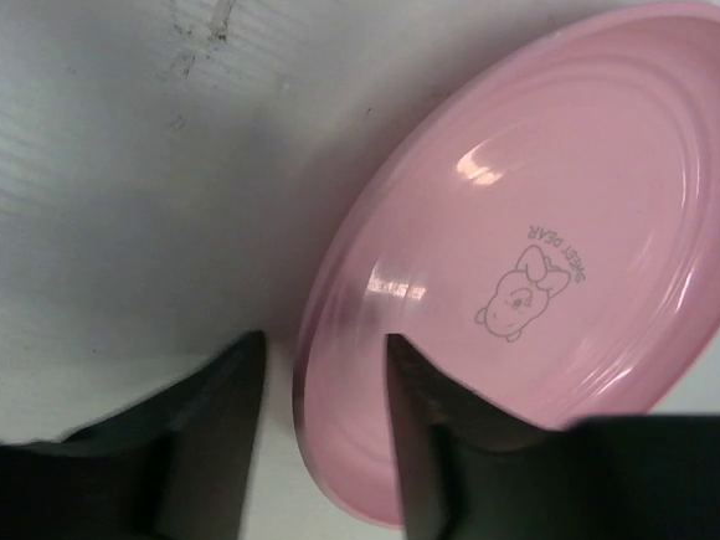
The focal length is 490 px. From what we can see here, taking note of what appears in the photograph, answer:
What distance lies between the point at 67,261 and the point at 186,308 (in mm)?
31

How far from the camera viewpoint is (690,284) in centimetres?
23.5

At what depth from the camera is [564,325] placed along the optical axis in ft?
0.689

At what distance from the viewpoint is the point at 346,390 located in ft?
0.558

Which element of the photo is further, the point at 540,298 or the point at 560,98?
the point at 540,298

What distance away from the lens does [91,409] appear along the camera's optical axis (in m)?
0.132

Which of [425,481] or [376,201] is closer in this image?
[425,481]

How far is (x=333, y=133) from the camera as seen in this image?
0.409 feet

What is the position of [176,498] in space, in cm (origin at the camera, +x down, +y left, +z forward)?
(3.1, 2.5, 6.4)

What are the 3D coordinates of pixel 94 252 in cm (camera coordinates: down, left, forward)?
(-0.4, 6.3, 11.3)

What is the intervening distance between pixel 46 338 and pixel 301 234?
0.070 m

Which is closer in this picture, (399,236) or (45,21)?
(45,21)

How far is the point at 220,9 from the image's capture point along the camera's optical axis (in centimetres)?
10.1

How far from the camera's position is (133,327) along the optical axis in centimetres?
12.6

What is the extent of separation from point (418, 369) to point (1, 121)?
0.100m

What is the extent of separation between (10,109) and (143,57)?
0.028 meters

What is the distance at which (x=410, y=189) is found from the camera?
5.58 inches

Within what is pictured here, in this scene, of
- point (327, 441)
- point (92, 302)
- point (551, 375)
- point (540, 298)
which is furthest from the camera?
point (551, 375)

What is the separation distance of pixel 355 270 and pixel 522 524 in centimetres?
10.7

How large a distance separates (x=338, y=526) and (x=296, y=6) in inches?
8.02

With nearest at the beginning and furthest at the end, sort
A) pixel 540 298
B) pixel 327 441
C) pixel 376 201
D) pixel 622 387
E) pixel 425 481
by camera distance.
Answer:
1. pixel 425 481
2. pixel 376 201
3. pixel 327 441
4. pixel 540 298
5. pixel 622 387

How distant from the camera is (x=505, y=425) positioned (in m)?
0.077

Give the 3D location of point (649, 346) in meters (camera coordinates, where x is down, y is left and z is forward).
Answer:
(0.039, -0.147, 0.248)
